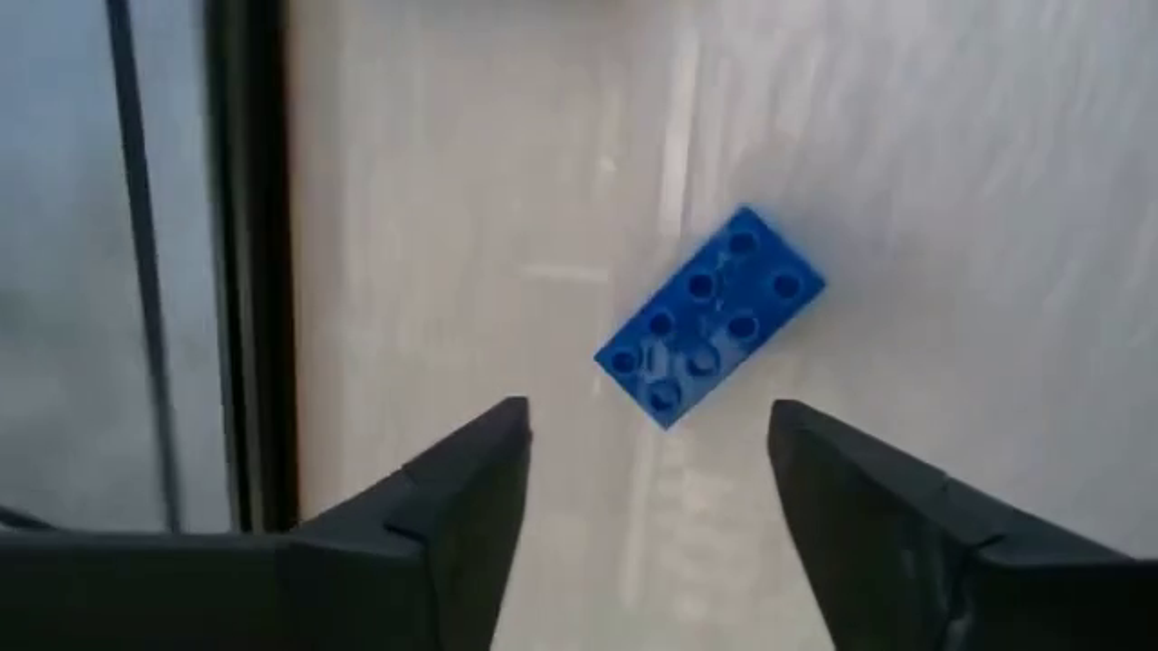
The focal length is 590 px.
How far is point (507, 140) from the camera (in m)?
0.197
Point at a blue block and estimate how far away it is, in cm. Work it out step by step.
Pixel: (710, 317)
Edge pixels: (633, 397), (786, 243)
Span in pixels = sqrt((786 - 633)^2 + (397 - 243)^2) = 217 px
Real span ≈ 6.2 cm
Depth = focal length * real span / span in pixels = 590 * 6.2 / 217 = 16.9 cm
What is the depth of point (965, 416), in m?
0.171
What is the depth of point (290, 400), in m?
0.248
